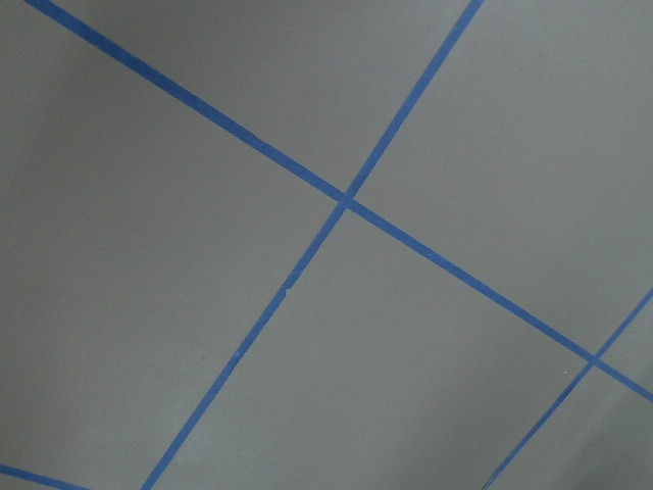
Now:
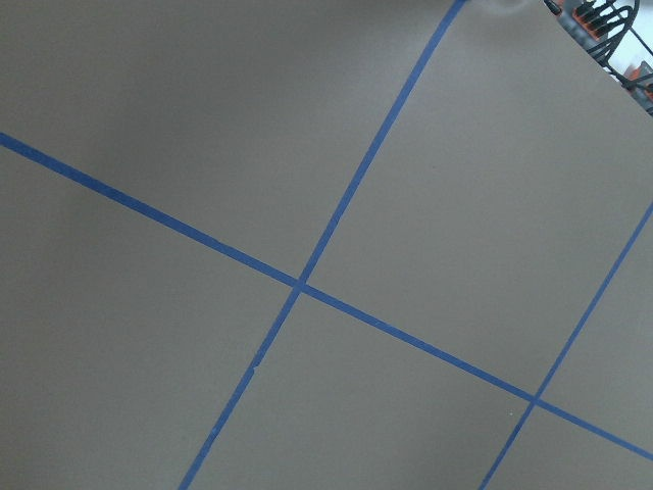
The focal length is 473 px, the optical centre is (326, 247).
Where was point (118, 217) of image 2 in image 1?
[141, 95]
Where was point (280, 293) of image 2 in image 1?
[323, 206]
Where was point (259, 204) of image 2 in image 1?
[308, 96]
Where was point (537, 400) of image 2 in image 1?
[596, 361]
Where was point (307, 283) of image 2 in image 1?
[355, 198]
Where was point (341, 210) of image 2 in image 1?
[404, 114]
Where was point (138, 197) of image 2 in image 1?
[164, 71]
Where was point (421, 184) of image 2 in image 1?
[504, 90]
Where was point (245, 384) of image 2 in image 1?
[274, 307]
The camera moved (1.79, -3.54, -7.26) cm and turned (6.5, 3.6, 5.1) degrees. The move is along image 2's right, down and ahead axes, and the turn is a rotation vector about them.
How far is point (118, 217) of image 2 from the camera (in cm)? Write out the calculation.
In image 1: (141, 95)
Lens distortion: small
Without the rotation = (141, 95) rotated by (-6.5, -3.6, -5.1) degrees = (101, 167)
Parallax in y = 167 - 217 = -50 px
Pixels from centre = 167 - 247 = -80 px
Depth = (focal length × move down - pixels from centre × move ahead) / parallax = (473 × (-3.54) - (-80) × (-7.26)) / (-50) = (-1674.42 - 580.8) / (-50) = -2255.22 / (-50) = 45.1 cm
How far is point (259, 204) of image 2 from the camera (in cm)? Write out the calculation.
In image 1: (308, 96)
Lens distortion: small
Without the rotation = (308, 96) rotated by (-6.5, -3.6, -5.1) degrees = (268, 156)
Parallax in y = 156 - 204 = -48 px
Pixels from centre = 156 - 247 = -91 px
Depth = (focal length × move down - pixels from centre × move ahead) / parallax = (473 × (-3.54) - (-91) × (-7.26)) / (-48) = (-1674.42 - 660.66) / (-48) = -2335.08 / (-48) = 48.6 cm
